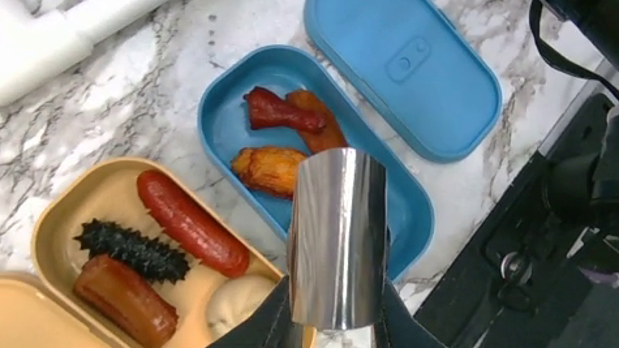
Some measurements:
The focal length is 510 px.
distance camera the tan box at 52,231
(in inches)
12.9 inches
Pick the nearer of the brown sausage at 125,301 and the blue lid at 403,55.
the brown sausage
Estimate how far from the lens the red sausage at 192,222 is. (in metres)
0.346 metres
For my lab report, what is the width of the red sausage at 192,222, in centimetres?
3.0 centimetres
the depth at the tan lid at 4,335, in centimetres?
33.1 centimetres
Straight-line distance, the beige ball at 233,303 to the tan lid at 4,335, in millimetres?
149 millimetres
